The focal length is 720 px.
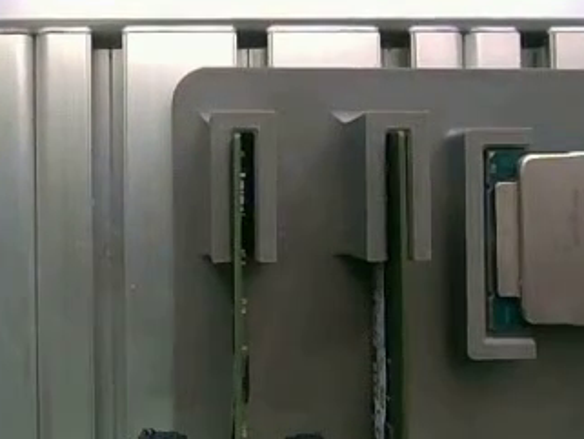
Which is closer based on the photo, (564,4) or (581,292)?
(581,292)

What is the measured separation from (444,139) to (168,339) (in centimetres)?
9.1

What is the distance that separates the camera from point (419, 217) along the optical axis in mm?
171

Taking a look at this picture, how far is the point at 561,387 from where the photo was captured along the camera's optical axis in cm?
20.2

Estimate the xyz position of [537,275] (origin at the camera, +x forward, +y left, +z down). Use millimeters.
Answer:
(187, -60, 14)

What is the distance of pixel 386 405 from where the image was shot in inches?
7.12

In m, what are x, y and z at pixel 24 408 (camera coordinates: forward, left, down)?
(0.184, 0.071, 0.050)

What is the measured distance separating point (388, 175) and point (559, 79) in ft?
0.21

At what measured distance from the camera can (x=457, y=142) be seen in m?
0.19

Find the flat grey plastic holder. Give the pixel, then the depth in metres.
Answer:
[321,383], 0.191 metres

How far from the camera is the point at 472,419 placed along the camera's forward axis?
198 mm

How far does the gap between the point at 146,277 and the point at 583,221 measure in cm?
11.2

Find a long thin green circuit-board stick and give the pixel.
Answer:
(241, 288)

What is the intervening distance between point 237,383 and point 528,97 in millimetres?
110

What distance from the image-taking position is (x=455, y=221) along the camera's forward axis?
0.19 metres

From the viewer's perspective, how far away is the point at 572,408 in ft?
0.67

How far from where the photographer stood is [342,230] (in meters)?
0.19

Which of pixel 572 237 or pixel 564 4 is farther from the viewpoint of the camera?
pixel 564 4
